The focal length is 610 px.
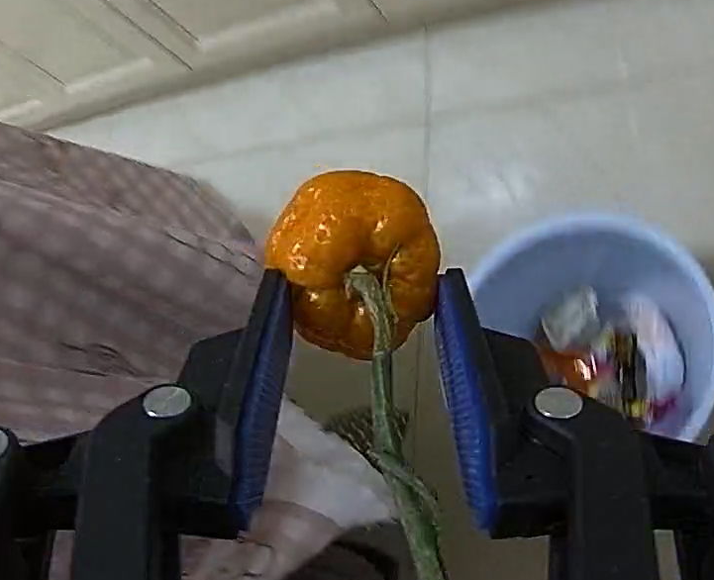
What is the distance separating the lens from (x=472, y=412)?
88 millimetres

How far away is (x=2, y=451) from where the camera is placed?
7.4 centimetres

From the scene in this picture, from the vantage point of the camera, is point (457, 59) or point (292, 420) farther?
point (457, 59)

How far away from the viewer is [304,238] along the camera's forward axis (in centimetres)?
12.0

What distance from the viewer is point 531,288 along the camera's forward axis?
622 mm

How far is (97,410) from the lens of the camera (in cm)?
29.3

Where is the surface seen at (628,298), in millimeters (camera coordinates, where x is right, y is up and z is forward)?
(312, -22, 664)

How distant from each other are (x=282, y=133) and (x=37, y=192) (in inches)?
29.22

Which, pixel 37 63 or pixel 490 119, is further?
pixel 37 63

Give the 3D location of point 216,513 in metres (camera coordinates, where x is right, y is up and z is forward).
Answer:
(-0.018, -0.031, 0.077)

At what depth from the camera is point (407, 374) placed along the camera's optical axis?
0.842 meters

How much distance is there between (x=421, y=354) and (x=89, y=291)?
54.8 centimetres

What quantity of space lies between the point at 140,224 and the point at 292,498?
196 millimetres

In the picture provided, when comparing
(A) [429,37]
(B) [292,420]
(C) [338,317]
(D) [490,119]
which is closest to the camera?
(C) [338,317]

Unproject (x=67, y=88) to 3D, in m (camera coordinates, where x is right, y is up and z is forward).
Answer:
(-0.642, 0.412, 1.184)

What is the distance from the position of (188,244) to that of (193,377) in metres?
0.311

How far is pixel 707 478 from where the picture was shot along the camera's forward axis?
7.2 centimetres

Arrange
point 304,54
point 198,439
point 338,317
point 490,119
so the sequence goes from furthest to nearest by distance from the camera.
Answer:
1. point 304,54
2. point 490,119
3. point 338,317
4. point 198,439

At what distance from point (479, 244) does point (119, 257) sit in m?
0.578

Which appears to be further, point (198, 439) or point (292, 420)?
point (292, 420)

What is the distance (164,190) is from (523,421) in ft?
1.949

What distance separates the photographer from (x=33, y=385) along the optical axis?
0.935ft

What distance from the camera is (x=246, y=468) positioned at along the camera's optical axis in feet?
0.270
